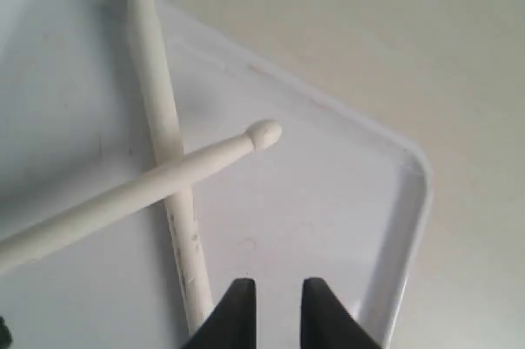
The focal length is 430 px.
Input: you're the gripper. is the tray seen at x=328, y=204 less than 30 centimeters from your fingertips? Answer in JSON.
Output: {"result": true}
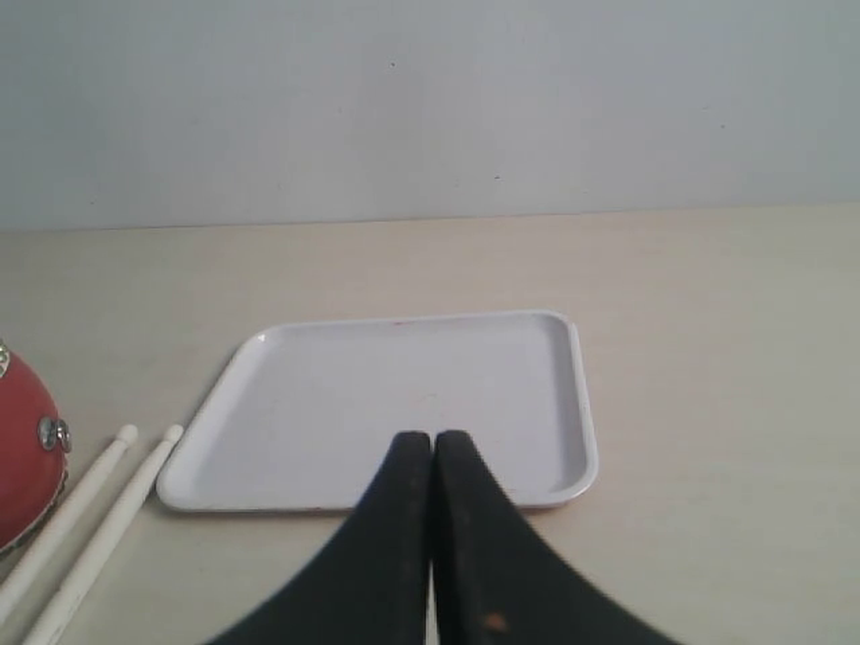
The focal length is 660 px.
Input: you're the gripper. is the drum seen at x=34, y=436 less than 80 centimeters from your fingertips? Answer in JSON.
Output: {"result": true}
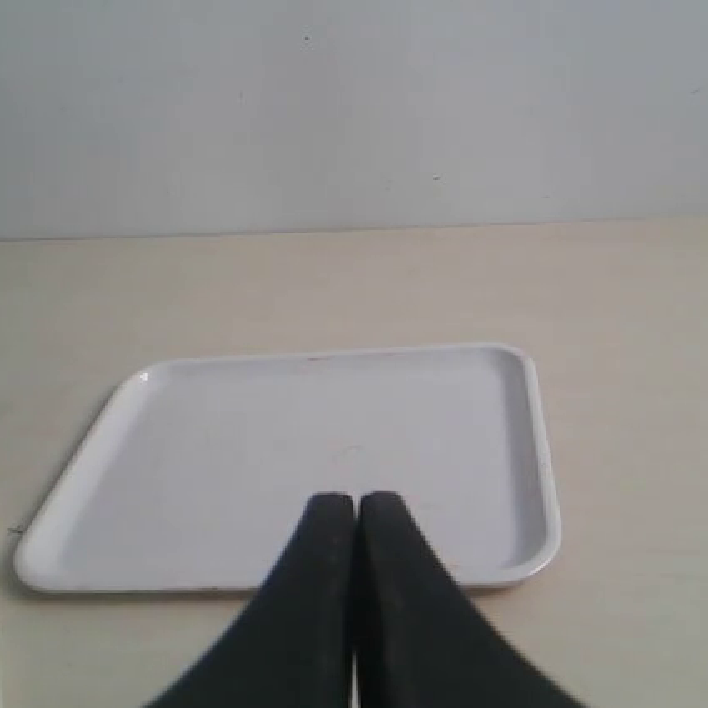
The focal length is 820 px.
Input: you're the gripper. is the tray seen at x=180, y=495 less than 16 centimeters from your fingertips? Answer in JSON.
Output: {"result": false}
